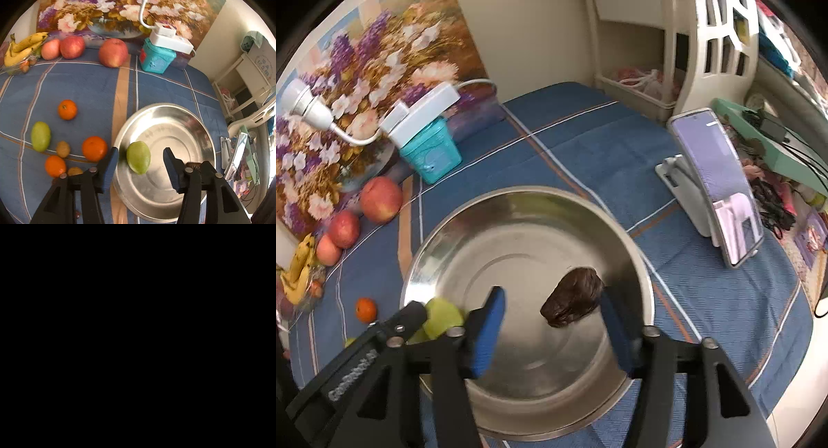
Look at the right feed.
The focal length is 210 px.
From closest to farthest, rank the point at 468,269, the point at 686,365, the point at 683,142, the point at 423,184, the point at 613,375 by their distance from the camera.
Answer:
1. the point at 686,365
2. the point at 613,375
3. the point at 683,142
4. the point at 468,269
5. the point at 423,184

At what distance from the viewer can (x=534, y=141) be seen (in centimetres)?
29.8

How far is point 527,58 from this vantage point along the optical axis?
0.332 metres

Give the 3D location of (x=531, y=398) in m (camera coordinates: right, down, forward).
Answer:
(-0.017, 0.139, 0.143)

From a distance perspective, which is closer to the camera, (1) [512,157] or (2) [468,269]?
(2) [468,269]

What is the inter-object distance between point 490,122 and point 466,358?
15.43 inches

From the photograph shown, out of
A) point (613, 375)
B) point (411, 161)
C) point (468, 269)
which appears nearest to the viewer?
point (613, 375)

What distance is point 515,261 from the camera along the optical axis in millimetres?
211

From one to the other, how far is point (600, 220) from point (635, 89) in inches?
14.04

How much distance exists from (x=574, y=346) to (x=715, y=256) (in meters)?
0.169

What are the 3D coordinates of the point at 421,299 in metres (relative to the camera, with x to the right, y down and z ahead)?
(-0.138, 0.067, 0.188)

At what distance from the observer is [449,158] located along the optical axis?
28.8cm

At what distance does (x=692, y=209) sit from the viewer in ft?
0.648

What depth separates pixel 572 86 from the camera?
391 mm

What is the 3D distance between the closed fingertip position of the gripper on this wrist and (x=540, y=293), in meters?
0.065

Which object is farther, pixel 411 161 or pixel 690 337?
pixel 411 161

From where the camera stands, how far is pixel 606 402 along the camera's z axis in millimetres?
109

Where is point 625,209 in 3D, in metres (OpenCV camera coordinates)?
(0.079, -0.030, 0.216)

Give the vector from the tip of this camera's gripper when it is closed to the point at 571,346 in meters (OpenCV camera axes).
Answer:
(0.016, 0.057, 0.034)

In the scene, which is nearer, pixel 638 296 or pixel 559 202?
pixel 638 296

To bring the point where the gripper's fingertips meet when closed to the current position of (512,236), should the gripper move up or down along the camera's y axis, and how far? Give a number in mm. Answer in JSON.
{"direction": "up", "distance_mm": 38}

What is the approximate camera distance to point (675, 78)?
24.9 centimetres

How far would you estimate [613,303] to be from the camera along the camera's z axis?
0.096 m

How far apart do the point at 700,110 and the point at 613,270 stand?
194 millimetres

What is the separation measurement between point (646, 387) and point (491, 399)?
0.162 metres

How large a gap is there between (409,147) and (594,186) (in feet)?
0.852

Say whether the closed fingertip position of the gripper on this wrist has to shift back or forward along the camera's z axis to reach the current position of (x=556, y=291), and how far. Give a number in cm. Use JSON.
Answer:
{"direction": "forward", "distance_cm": 3.8}
